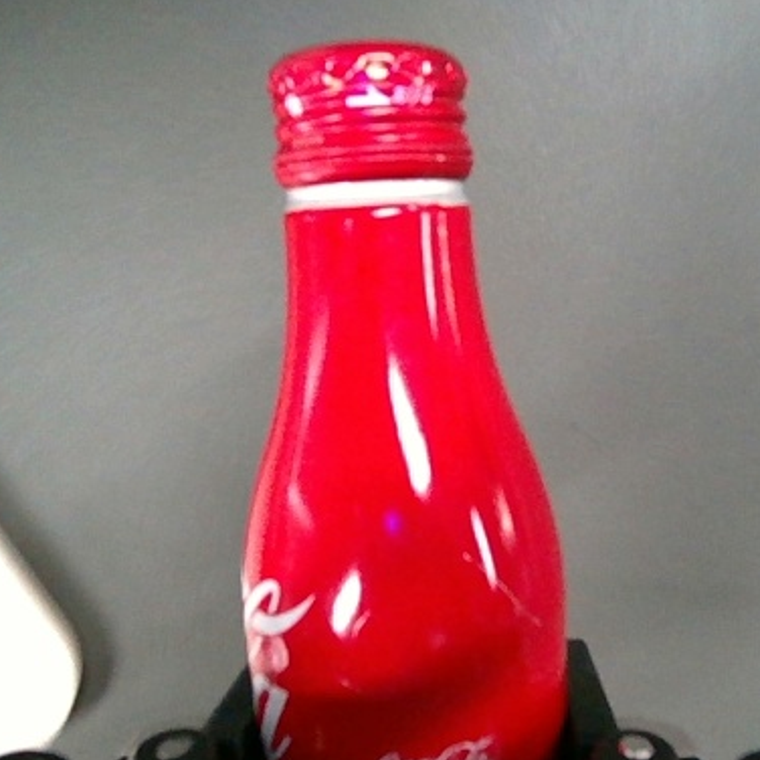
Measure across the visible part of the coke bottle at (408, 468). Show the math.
Actual size ≈ 4.2 cm
Endpoints: (259, 473), (534, 464)
Size in the image = √((534 − 259)² + (473 − 464)²) = 275 px
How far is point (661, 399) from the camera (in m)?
0.283
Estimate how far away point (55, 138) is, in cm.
25.6
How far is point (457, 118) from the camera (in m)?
0.111
